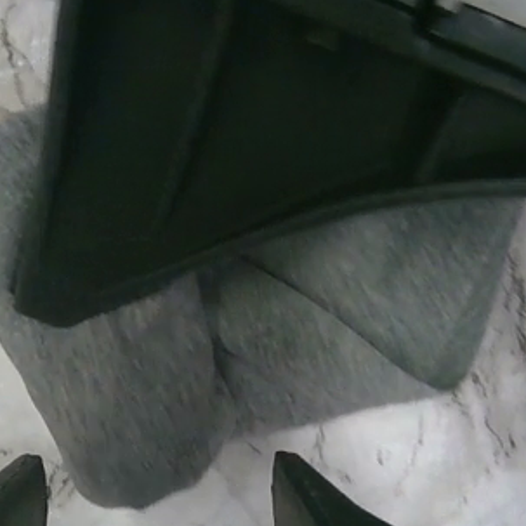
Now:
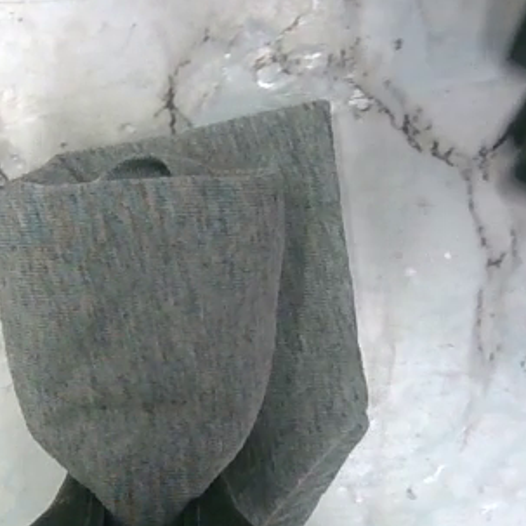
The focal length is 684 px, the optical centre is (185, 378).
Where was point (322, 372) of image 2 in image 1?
hidden
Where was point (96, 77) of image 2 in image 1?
out of view
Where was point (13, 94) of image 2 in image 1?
out of view
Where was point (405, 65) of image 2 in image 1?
out of view
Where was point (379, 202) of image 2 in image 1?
hidden
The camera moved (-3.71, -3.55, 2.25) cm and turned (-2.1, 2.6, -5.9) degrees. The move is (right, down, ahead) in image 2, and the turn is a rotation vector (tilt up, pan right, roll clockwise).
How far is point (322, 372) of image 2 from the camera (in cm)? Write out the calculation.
Same point in image 1: hidden, so can't triangulate
Depth ≈ 13.8 cm
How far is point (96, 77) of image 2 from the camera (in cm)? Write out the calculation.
Same point in image 1: out of view, so can't triangulate
Depth ≈ 12.8 cm
